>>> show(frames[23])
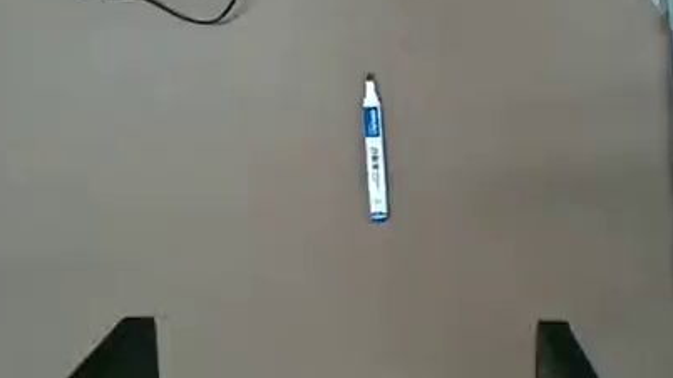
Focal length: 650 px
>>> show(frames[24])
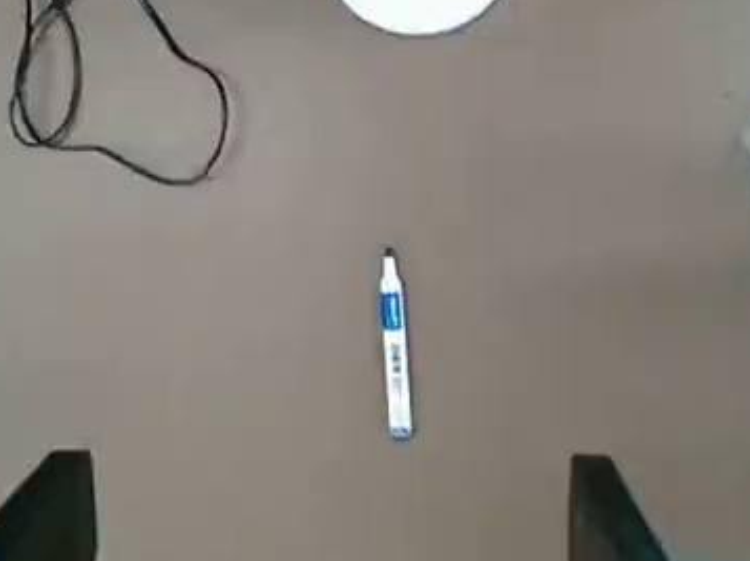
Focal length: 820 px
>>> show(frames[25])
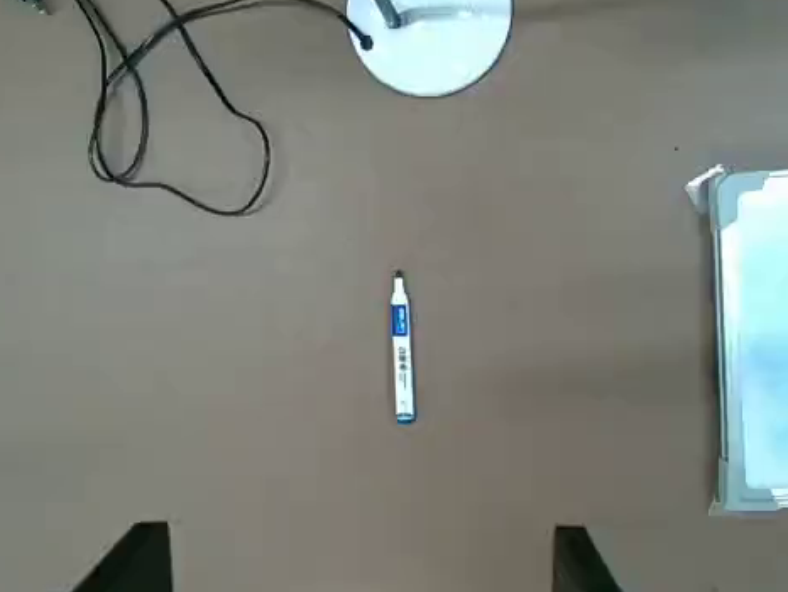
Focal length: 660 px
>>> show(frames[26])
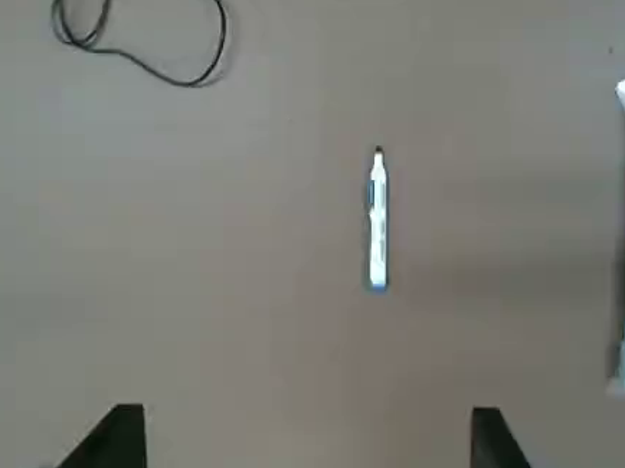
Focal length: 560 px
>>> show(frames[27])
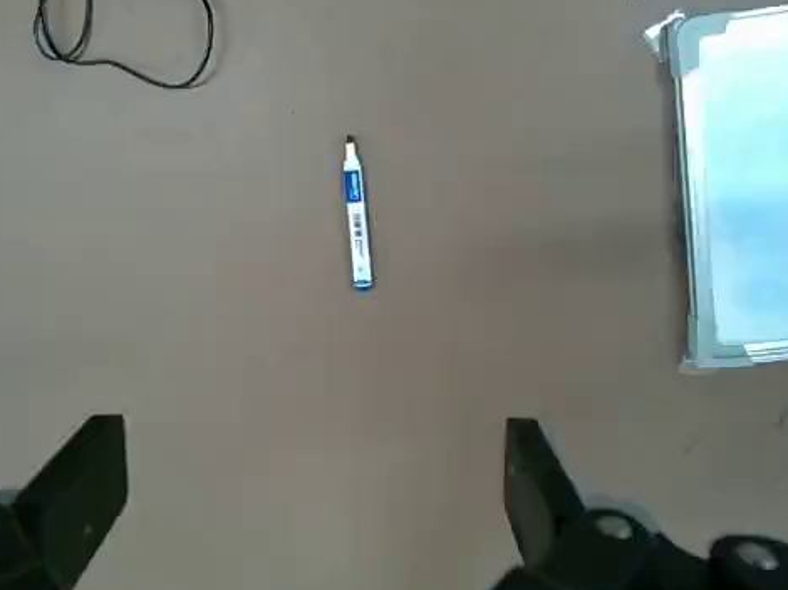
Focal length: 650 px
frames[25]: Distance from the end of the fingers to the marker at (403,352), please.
43.1 cm
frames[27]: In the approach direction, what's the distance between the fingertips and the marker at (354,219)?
41.9 cm
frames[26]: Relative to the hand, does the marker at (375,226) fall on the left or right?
Right
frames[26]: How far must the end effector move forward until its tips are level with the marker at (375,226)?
38.7 cm
